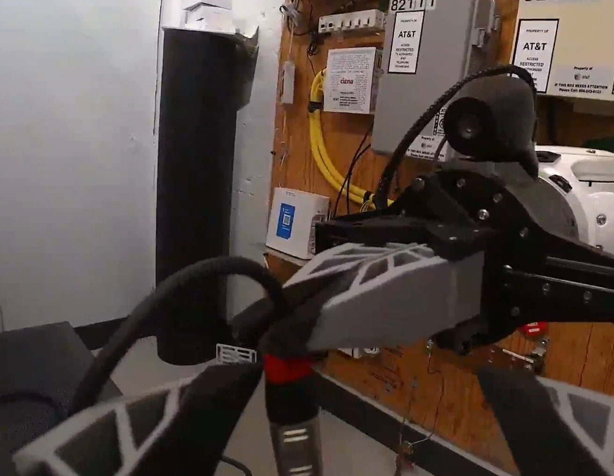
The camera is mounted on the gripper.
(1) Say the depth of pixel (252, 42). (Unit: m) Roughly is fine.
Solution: 1.7
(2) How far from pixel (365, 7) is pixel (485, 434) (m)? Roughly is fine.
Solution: 1.2
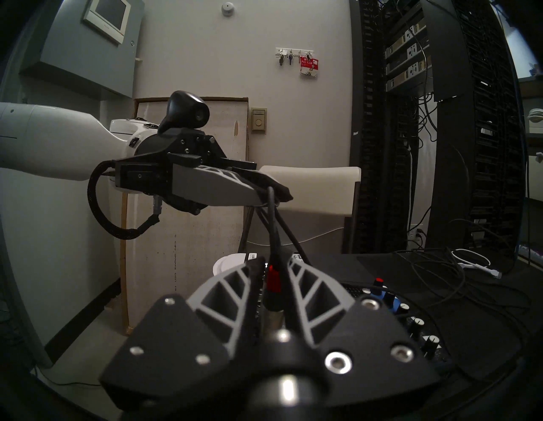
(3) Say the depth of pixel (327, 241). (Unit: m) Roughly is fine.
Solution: 1.3
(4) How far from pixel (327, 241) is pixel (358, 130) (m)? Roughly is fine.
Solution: 0.7
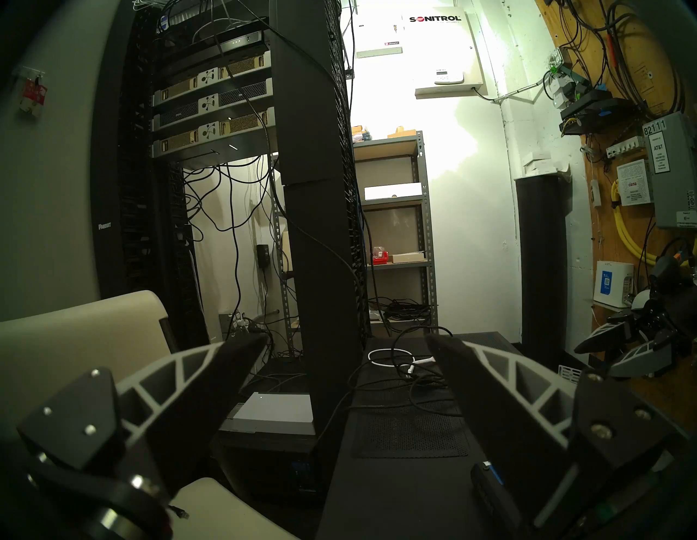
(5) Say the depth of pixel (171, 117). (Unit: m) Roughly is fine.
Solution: 0.7
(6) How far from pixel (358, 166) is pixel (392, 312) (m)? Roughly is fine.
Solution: 1.0
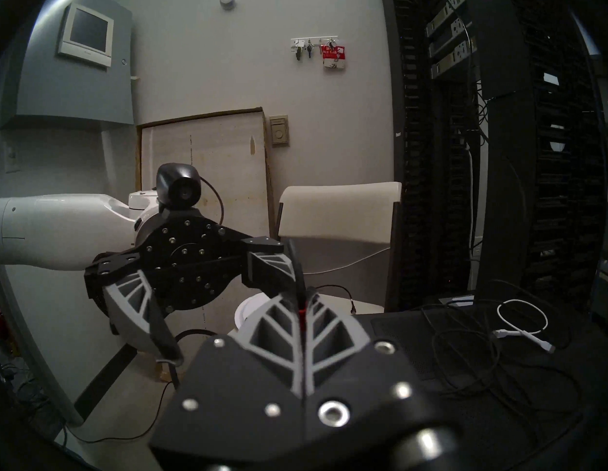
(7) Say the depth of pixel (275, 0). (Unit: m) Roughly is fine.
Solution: 0.9
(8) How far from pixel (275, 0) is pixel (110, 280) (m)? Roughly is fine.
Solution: 1.4
